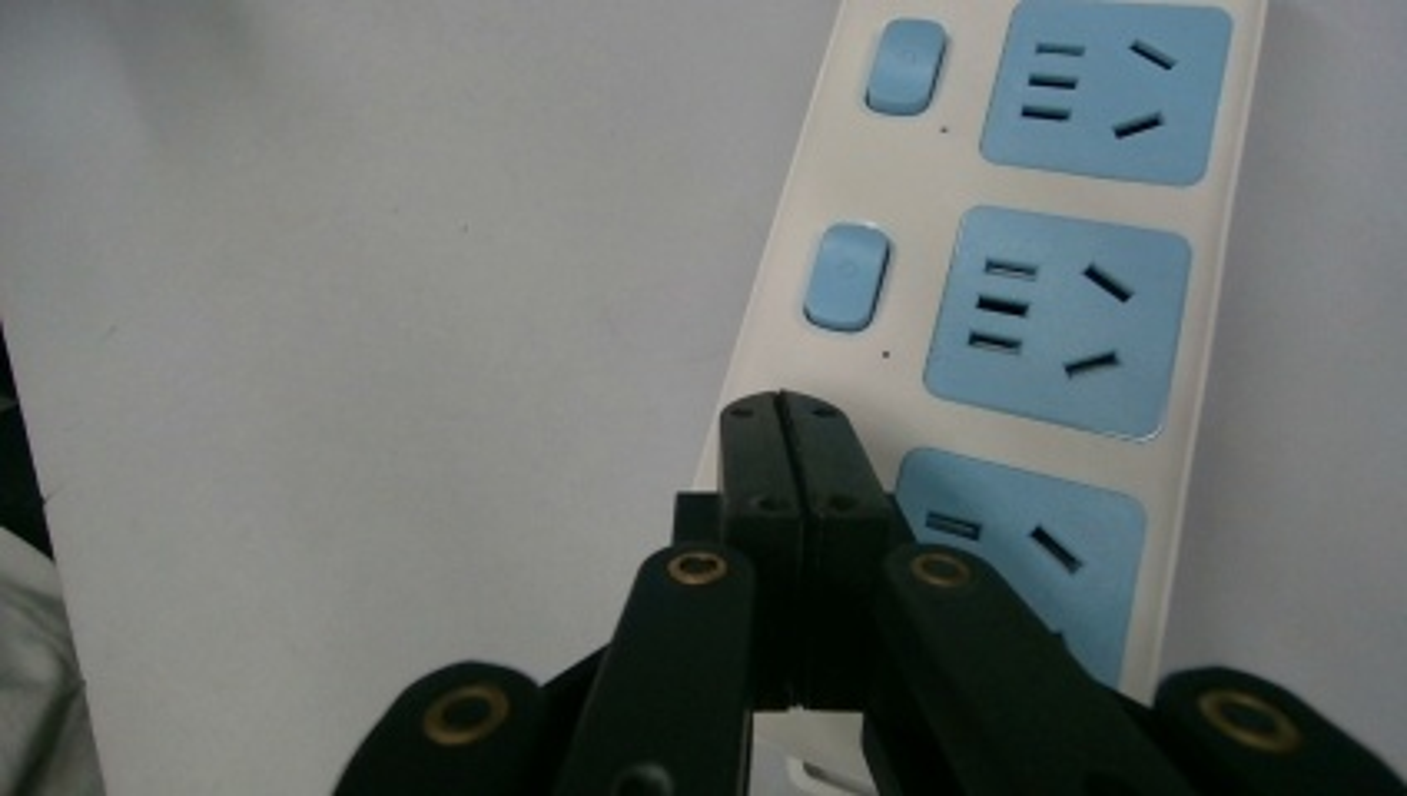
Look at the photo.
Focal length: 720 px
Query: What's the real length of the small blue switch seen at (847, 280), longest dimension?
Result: 0.018 m
